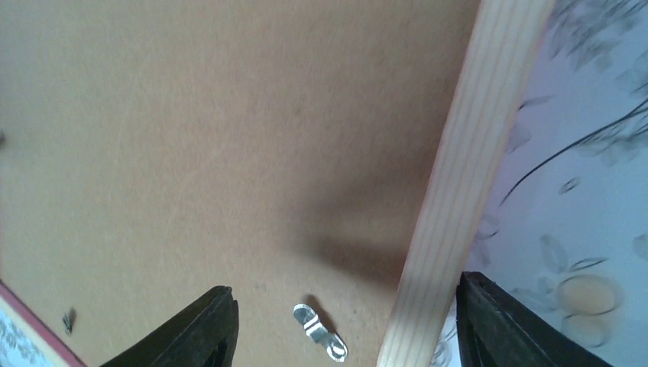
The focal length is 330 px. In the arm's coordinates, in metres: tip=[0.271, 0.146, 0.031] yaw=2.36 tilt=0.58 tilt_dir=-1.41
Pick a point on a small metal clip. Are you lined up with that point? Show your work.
Small metal clip: pixel (325, 338)
Where the gripper would land: (361, 277)
Offset right in the image ≈ -0.016 m
Offset up in the image ≈ -0.027 m
Image right, in the arm's axes = (cos(yaw), sin(yaw)) = (cos(2.36), sin(2.36)) = (-0.710, 0.704)
Image up, in the arm's axes = (-sin(yaw), cos(yaw)) = (-0.704, -0.710)
Move = offset right * image right + offset up * image up = -0.016 * (-0.710, 0.704) + (-0.027) * (-0.704, -0.710) = (0.030, 0.008) m
New position = tip + move = (0.271, 0.146) + (0.030, 0.008) = (0.301, 0.154) m
Distance to move = sqrt(0.030^2 + 0.008^2) = 0.031 m
Lined up (within 0.02 m)? 0.031 >= 0.02, so no
